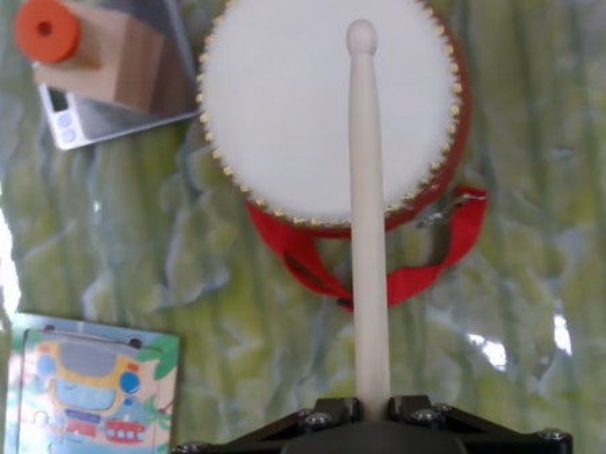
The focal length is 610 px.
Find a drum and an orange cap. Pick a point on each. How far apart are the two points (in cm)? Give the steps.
Drum: pixel (277, 58), depth ≈ 37.6 cm
Orange cap: pixel (45, 22), depth ≈ 38.7 cm
Difference across the image ≈ 15.1 cm
Depth difference = 38.7 - 37.6 = 1.1 cm
Straight-line distance = sqrt(difference across the image^2 + depth difference^2) = sqrt(15.1^2 + 1.1^2) = 15.1 cm
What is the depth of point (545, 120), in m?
0.47
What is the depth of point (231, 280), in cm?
50.9
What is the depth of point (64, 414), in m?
0.53
